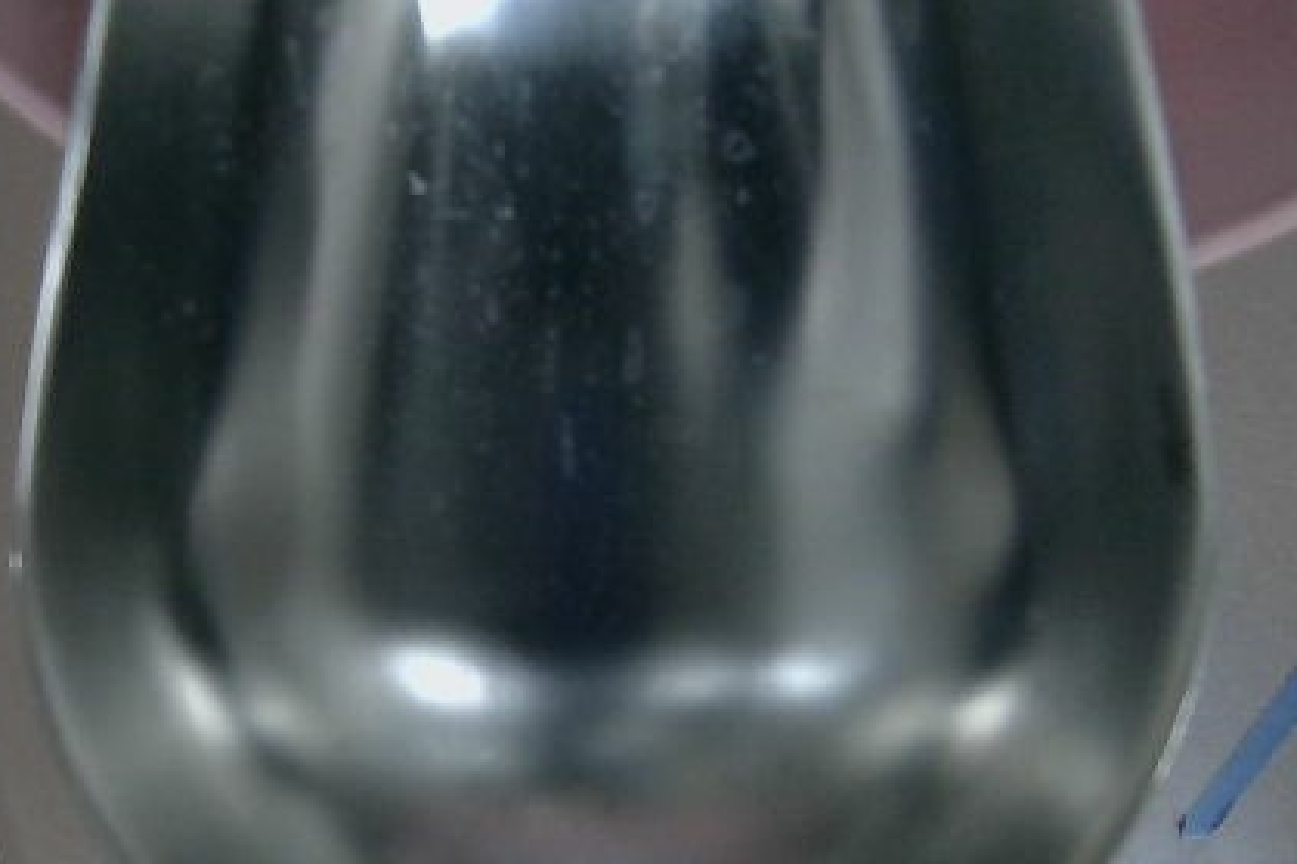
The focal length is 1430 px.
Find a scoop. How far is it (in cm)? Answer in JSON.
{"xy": [611, 493], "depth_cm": 10.2}
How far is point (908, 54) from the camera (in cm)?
10.1
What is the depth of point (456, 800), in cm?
10.2
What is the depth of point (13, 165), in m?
0.250
